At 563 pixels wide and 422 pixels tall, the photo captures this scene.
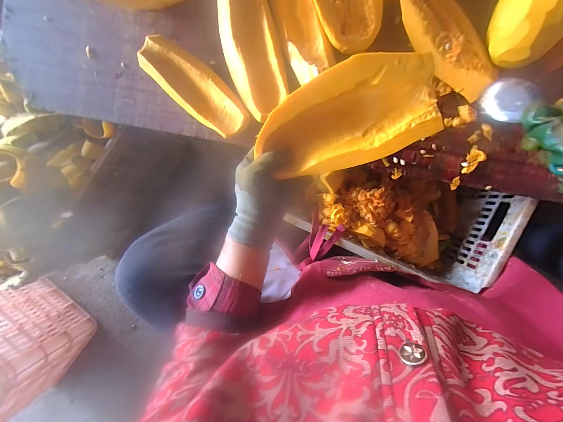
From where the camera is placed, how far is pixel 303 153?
32.2 cm

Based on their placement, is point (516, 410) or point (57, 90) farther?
point (57, 90)

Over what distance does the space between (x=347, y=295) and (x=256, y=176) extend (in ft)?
0.64

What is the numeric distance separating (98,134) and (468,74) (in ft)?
2.24

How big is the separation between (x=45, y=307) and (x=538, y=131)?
4.040ft

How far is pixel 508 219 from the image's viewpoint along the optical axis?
49.1 cm

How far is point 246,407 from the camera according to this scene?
164 millimetres

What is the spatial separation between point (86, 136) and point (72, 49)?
15.7 centimetres

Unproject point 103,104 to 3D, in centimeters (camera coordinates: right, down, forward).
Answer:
(-32.2, -19.2, 44.2)

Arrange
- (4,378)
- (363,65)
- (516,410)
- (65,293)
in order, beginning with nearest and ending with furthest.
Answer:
(516,410)
(363,65)
(4,378)
(65,293)

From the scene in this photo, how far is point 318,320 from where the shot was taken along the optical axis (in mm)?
214

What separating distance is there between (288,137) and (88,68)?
1.336 feet

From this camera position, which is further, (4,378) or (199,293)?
(4,378)

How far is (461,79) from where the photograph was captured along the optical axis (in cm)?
38.5

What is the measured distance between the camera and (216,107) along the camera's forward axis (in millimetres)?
421

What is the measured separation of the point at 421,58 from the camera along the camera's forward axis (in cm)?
27.0

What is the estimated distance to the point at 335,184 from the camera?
0.51 metres

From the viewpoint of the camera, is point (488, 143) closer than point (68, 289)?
Yes

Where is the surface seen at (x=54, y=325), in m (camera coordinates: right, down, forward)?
(-0.713, 0.358, 0.768)

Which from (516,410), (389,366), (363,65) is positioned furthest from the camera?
(363,65)

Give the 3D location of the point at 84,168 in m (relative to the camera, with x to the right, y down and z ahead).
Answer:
(-0.411, -0.088, 0.510)

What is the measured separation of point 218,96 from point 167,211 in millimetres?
526

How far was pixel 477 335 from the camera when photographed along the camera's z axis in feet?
0.65
